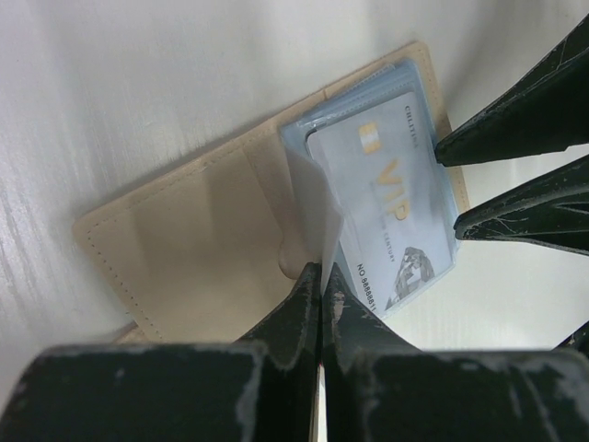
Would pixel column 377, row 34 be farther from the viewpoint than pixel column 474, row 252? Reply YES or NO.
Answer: NO
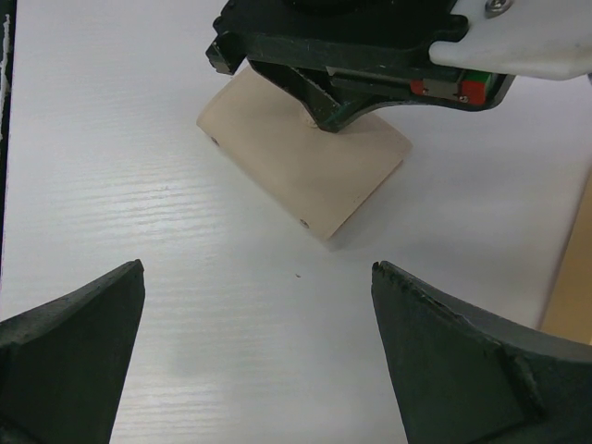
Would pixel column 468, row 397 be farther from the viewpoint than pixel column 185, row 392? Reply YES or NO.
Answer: NO
